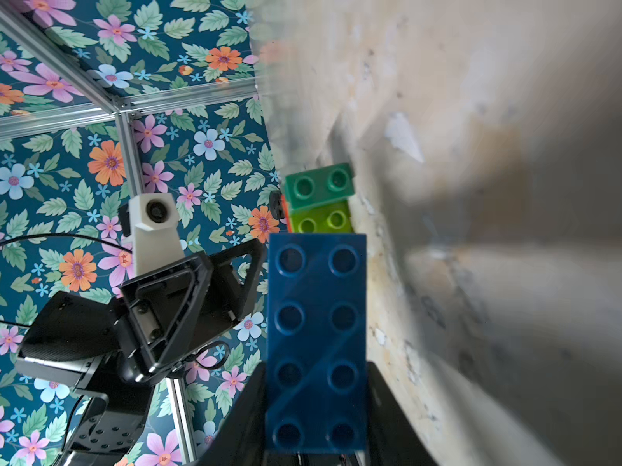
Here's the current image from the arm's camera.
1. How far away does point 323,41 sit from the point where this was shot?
4.8 inches.
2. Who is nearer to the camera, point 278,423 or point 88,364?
Point 278,423.
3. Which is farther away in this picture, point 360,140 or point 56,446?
Point 56,446.
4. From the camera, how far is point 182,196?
30.0 inches.
